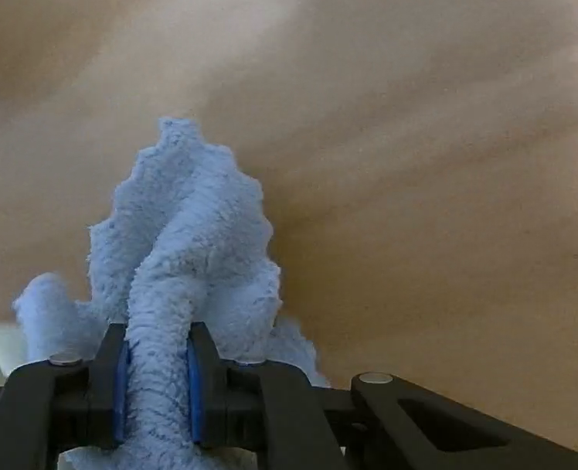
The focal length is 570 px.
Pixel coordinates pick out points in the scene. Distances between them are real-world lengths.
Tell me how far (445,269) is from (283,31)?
10.5cm

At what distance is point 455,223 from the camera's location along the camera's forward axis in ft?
0.570

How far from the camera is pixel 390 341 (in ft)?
0.609

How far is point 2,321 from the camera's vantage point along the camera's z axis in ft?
1.021

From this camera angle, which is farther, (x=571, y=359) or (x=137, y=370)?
(x=571, y=359)

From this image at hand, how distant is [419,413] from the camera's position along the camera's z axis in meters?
0.084

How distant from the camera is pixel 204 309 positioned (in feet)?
0.443

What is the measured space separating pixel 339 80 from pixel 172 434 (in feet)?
0.444

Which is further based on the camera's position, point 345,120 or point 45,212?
point 45,212

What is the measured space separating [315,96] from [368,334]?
8.5 cm

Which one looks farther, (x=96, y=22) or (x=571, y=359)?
(x=96, y=22)

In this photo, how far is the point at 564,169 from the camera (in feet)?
0.509

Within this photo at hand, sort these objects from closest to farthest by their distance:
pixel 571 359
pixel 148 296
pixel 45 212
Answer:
1. pixel 148 296
2. pixel 571 359
3. pixel 45 212

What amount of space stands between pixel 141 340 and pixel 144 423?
0.018 metres

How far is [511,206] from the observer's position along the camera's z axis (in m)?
0.164

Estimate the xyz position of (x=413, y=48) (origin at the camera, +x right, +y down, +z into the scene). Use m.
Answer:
(0.043, -0.060, 0.179)

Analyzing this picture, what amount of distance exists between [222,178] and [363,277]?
0.067 metres

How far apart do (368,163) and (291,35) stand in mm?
58

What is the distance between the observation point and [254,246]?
14.7cm

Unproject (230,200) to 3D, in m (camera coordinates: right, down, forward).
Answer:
(-0.015, -0.009, 0.146)

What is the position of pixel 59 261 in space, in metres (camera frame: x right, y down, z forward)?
(-0.119, 0.015, 0.279)

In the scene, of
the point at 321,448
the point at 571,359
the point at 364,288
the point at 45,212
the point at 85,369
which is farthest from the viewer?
the point at 45,212

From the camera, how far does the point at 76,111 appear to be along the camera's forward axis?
0.888 feet
